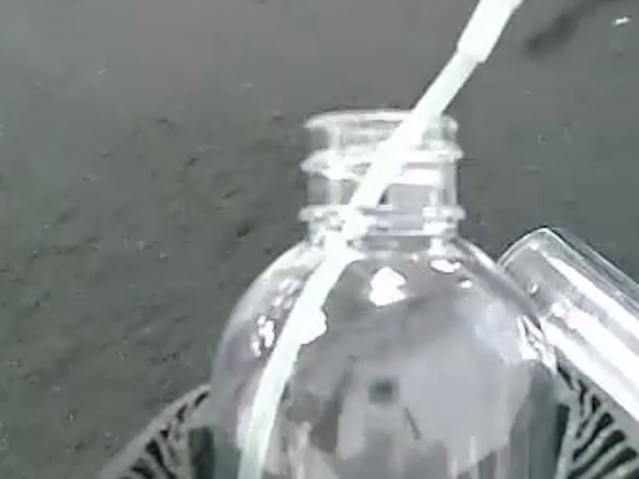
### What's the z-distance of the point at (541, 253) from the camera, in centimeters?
27.6

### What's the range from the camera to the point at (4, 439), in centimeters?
29.9

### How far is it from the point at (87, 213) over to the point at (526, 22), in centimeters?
25.4

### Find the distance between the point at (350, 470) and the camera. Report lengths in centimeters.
10.0

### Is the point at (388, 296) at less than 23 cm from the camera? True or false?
true

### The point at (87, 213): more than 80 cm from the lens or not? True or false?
false

